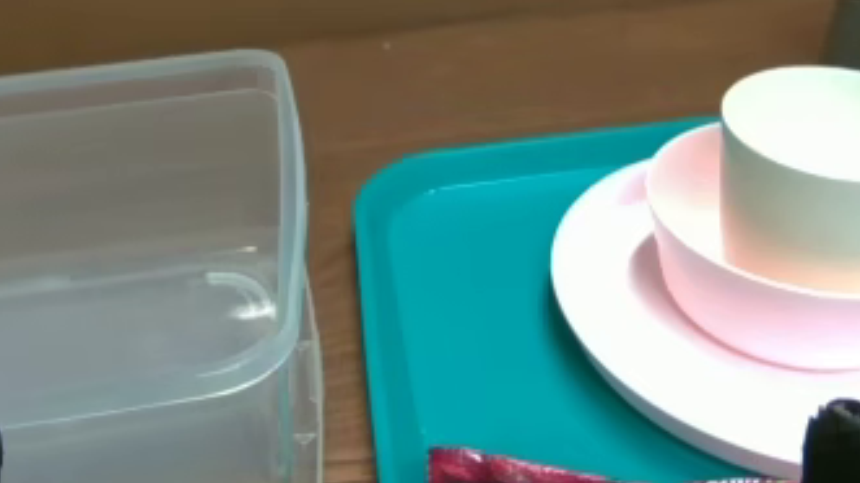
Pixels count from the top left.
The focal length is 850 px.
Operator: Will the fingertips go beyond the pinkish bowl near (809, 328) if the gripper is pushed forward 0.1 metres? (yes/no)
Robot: No.
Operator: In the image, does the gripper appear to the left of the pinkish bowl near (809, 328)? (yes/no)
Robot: Yes.
